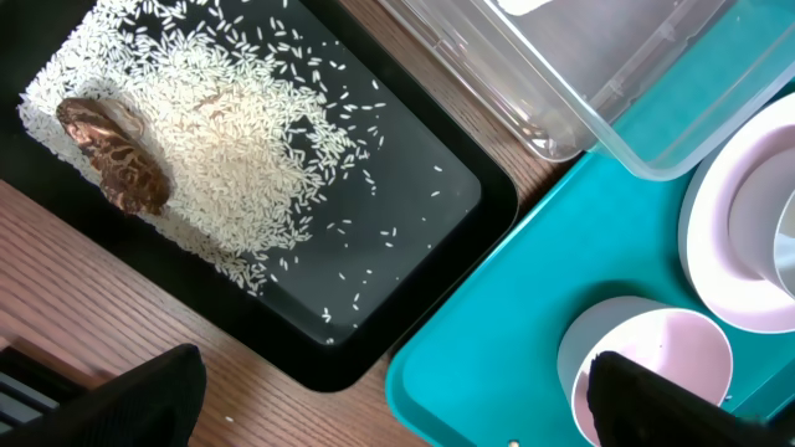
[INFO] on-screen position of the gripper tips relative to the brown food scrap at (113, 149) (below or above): Below
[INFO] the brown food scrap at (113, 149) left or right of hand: Left
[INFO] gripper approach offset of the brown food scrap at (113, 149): 0.15 m
